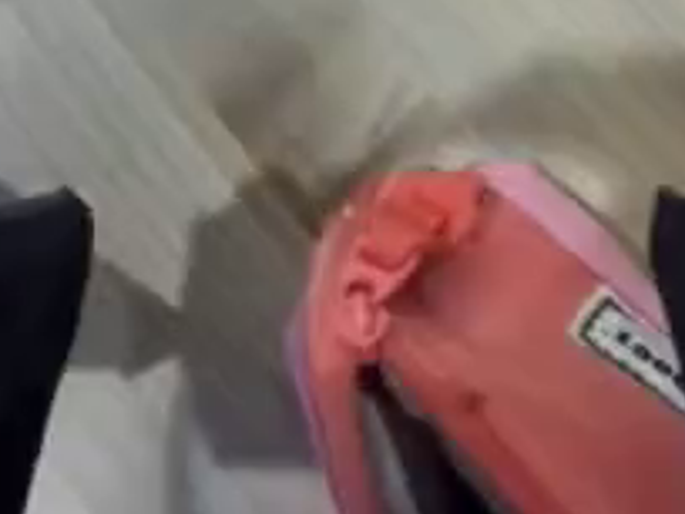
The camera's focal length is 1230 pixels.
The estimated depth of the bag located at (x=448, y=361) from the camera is 21 cm.
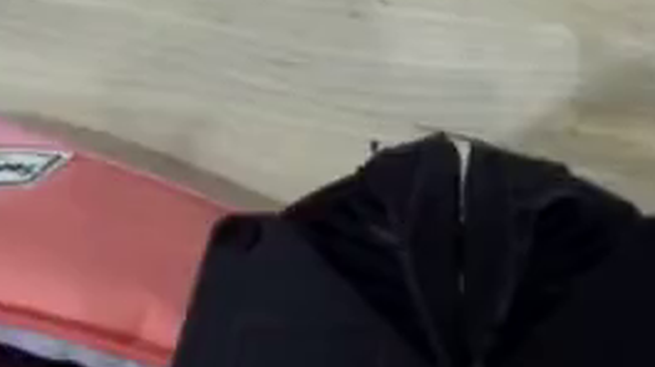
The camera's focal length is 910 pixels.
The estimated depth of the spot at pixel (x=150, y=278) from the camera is 26 cm.
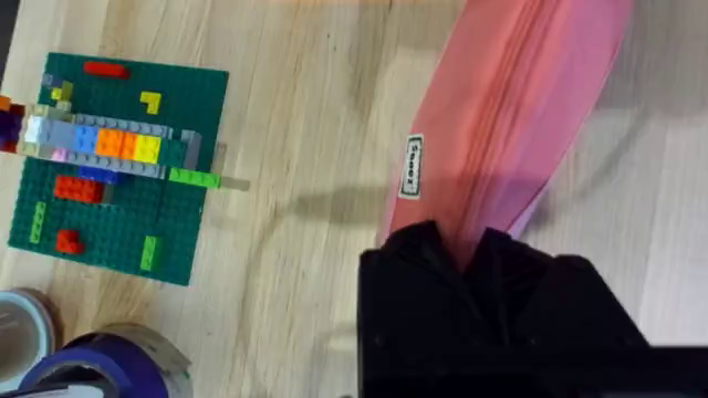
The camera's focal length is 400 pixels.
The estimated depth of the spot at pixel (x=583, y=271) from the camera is 13 cm.
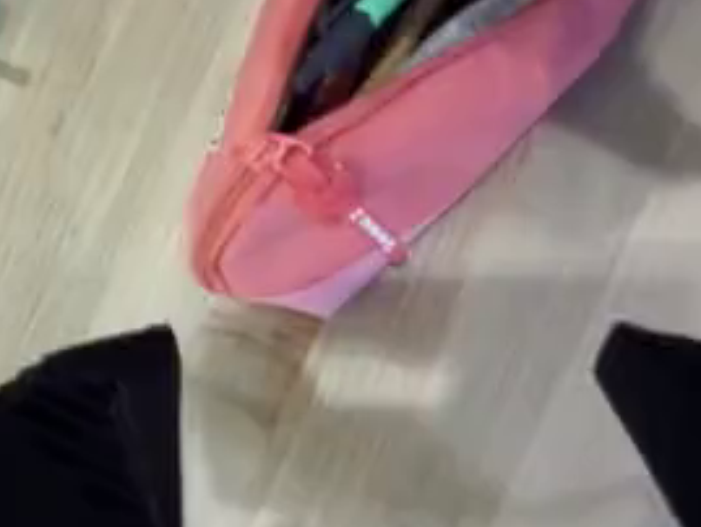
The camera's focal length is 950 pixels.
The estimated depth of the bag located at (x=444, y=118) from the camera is 32 cm.
